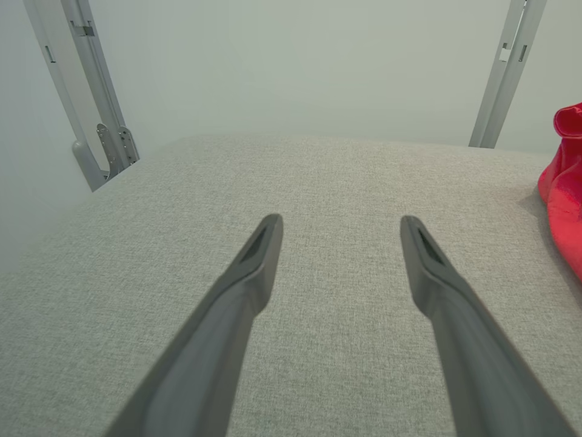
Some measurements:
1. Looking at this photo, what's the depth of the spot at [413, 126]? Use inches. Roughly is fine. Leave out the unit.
29
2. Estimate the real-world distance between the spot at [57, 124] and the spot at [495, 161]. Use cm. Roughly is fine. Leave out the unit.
91
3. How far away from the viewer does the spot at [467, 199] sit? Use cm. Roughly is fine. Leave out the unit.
30
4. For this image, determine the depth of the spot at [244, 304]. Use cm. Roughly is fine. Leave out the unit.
8
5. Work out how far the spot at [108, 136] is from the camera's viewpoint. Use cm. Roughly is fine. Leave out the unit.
88
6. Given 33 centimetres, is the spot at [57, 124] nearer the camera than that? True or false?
false
